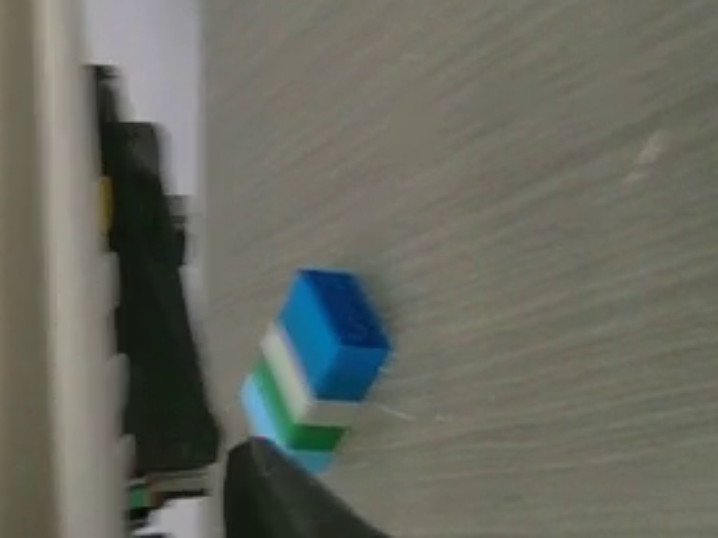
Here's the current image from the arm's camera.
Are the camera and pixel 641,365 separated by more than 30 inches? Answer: no
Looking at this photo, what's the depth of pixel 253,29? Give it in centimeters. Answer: Around 78.6 centimeters.
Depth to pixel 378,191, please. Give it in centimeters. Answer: 62.7 centimeters.
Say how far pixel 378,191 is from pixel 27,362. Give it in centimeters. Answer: The distance is about 52.0 centimeters.
